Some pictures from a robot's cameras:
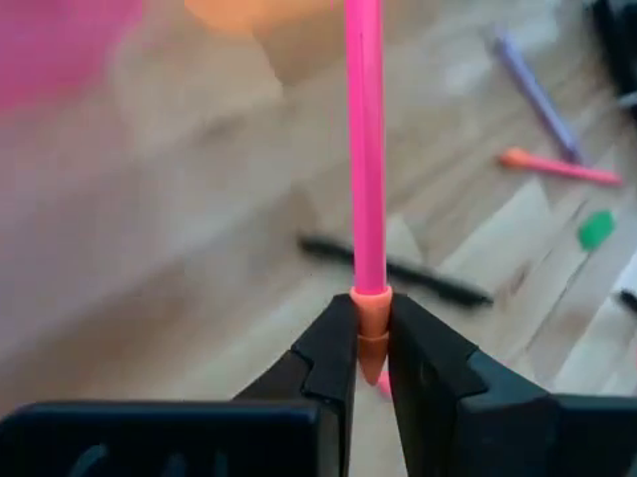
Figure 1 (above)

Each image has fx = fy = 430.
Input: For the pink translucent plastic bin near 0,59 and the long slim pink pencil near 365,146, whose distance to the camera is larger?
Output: pink translucent plastic bin
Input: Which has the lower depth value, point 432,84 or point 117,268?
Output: point 117,268
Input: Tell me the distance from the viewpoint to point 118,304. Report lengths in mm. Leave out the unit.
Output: 175
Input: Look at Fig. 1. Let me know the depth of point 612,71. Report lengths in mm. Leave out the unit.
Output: 421
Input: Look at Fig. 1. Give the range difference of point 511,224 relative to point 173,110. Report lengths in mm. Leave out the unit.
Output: 112
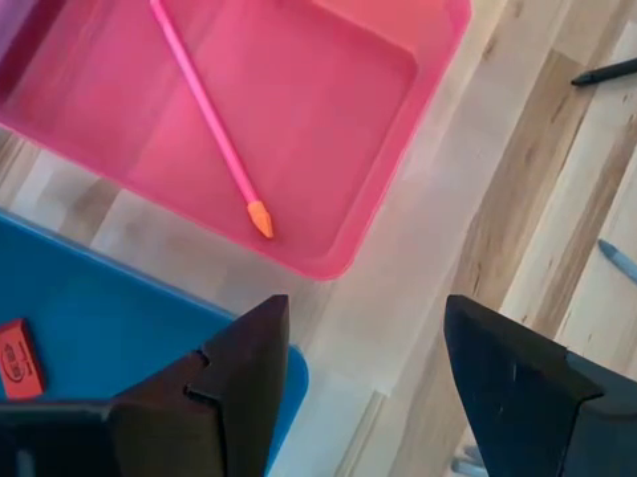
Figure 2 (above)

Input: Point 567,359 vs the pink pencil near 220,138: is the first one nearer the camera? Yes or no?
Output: Yes
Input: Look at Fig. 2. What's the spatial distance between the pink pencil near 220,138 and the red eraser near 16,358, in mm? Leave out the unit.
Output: 188
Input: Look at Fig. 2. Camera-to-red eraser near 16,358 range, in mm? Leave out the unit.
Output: 272
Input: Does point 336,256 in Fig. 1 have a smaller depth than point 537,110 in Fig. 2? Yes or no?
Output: Yes
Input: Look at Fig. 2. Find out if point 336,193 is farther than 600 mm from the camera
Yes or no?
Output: No
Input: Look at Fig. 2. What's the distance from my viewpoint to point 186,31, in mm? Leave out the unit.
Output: 299
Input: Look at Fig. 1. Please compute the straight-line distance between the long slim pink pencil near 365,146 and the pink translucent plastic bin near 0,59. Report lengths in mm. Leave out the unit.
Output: 155
